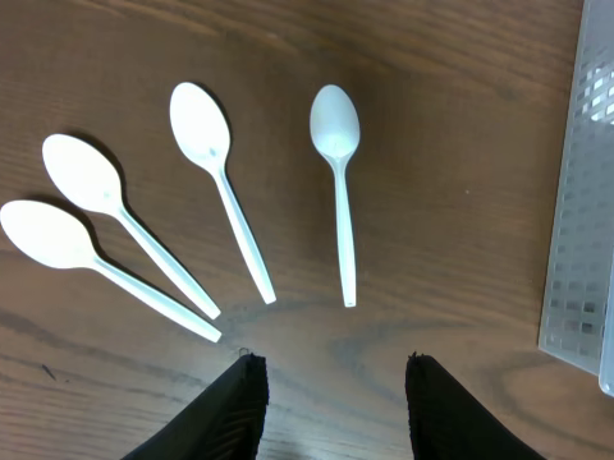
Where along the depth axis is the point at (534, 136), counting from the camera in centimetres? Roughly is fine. 32
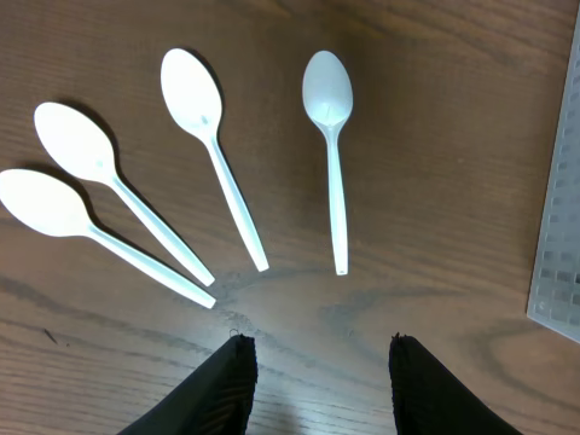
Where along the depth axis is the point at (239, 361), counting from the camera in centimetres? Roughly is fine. 8
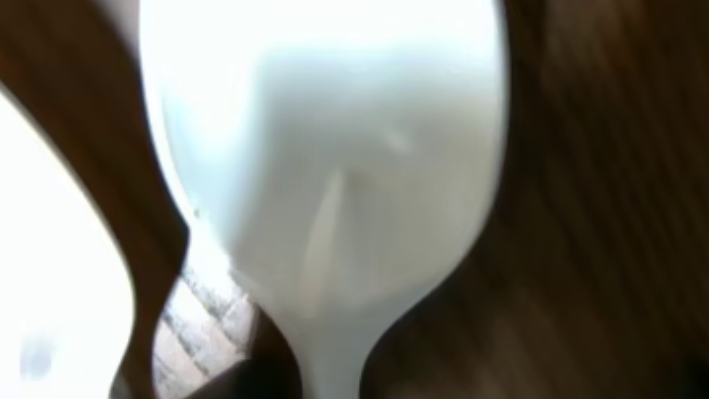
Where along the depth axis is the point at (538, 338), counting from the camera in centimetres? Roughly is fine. 9
